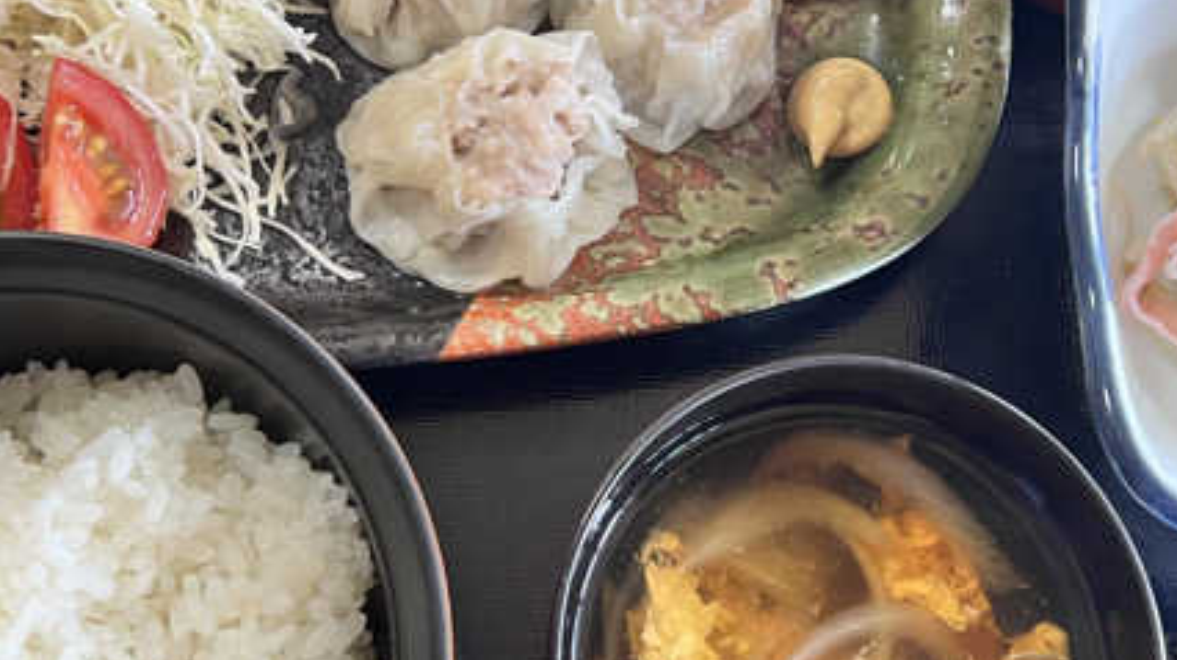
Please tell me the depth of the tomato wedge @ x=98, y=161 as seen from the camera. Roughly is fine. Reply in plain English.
33 cm, roughly.
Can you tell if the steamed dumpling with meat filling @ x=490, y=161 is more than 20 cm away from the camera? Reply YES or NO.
YES.
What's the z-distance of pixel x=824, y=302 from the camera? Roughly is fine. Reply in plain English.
33 cm or so.
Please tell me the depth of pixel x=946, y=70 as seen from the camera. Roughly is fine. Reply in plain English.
Pixel x=946, y=70 sits about 34 cm away.
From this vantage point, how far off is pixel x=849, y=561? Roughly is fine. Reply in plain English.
About 29 cm.
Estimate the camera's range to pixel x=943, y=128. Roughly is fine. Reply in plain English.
33 cm, roughly.
